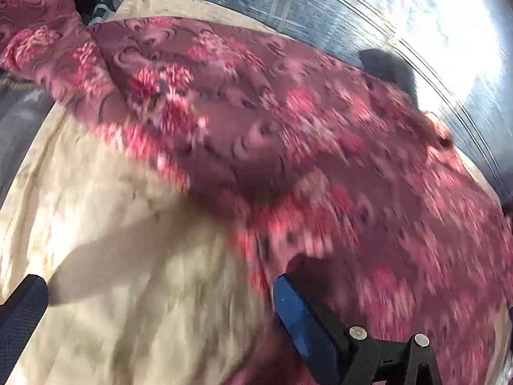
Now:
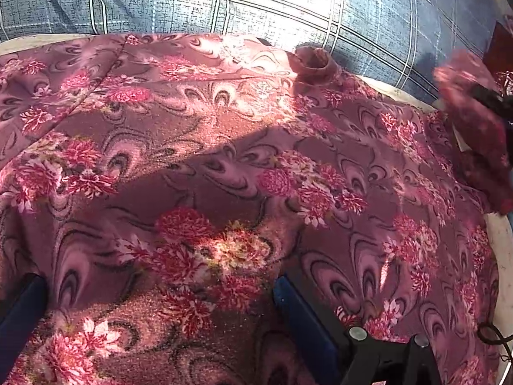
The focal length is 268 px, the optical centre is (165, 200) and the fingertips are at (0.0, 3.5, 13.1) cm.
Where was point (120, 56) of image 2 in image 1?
[326, 82]
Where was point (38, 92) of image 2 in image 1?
[264, 99]
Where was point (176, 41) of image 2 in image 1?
[355, 77]
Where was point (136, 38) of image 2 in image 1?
[327, 60]
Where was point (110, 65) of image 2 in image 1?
[325, 97]
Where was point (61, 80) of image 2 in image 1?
[284, 92]
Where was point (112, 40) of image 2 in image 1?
[314, 57]
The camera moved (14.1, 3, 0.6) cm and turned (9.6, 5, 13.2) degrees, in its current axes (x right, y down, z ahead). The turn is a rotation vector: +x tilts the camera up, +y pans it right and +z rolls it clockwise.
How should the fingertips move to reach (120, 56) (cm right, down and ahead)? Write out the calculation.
In image 1: (326, 82)
Lens distortion: too large to triangulate
Depth ~ 20.5 cm
Right of the camera ~ -3.8 cm
Down from the camera ~ -12.4 cm
Offset = (right, down, depth) - fingertips = (-3.8, -12.4, 20.5) - (0.0, 3.5, 13.1) = (-3.8, -15.9, 7.4) cm
Between the fingers? no
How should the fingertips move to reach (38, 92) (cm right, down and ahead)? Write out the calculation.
In image 1: (264, 99)
Lens distortion: too large to triangulate
Depth ~ 17.5 cm
Right of the camera ~ -9.6 cm
Down from the camera ~ -8.2 cm
Offset = (right, down, depth) - fingertips = (-9.6, -8.2, 17.5) - (0.0, 3.5, 13.1) = (-9.6, -11.7, 4.4) cm
Between the fingers? no
